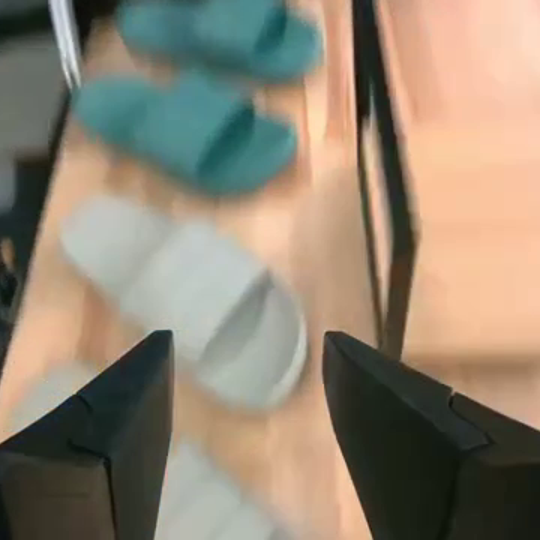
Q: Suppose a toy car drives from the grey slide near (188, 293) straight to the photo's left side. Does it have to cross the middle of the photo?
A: no
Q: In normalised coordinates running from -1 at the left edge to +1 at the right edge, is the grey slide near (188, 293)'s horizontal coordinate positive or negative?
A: negative
